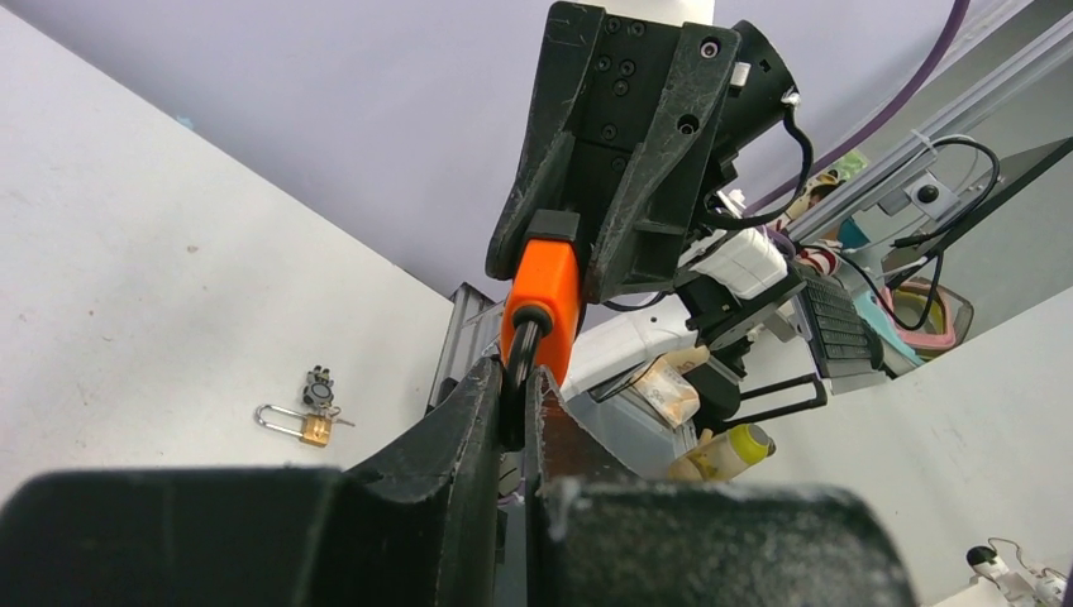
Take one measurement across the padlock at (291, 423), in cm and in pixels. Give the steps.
Real span ≈ 7.3 cm
Opposite edges: (254, 414), (329, 433)
Span in pixels = √((329 - 254)² + (433 - 414)²) = 77 px
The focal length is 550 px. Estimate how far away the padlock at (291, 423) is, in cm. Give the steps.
Depth = focal length · real span / span in pixels = 550 · 7.3 / 77 = 52.1 cm
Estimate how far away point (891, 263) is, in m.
0.645
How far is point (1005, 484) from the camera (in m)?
1.866
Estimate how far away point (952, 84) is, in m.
0.691
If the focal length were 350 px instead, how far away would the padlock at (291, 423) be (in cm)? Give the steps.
Depth = focal length · real span / span in pixels = 350 · 7.3 / 77 = 33.2 cm
